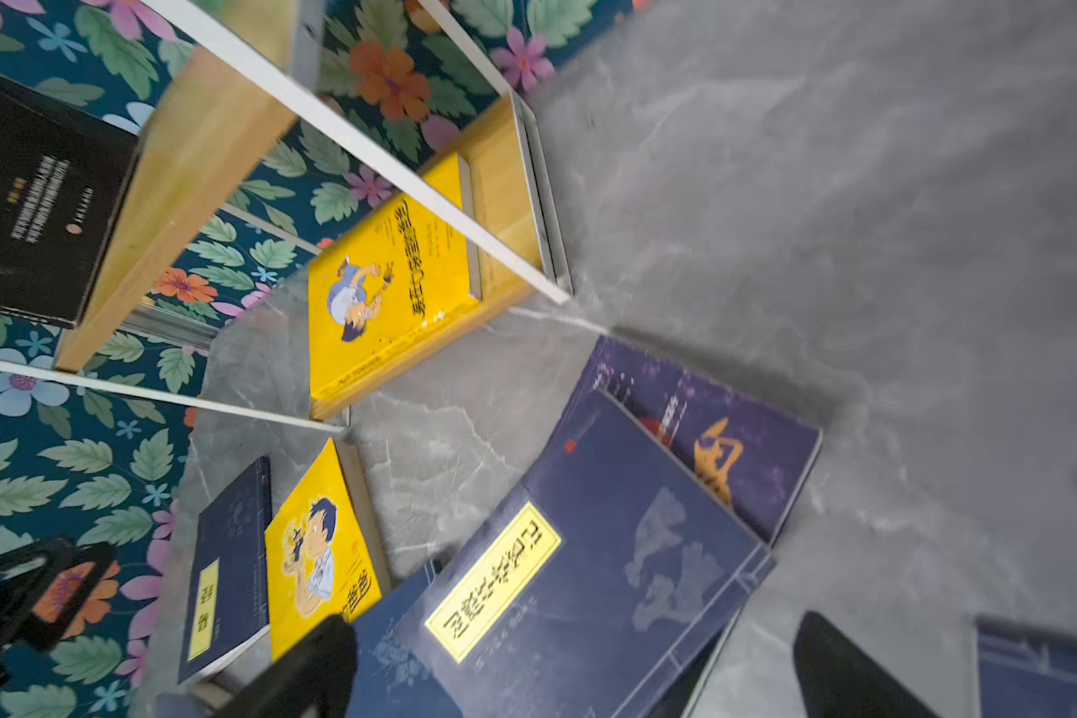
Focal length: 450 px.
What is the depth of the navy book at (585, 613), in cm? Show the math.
Real size ≈ 13.2 cm
Opposite edges: (483, 525), (670, 686)
Size in pixels = √((670 − 483)² + (686 − 525)²) = 247 px
Depth = focal length × real size / size in pixels = 450 × 13.2 / 247 = 24.0 cm
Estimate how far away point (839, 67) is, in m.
0.275
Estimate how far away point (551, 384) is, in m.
0.333
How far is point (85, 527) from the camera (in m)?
0.623
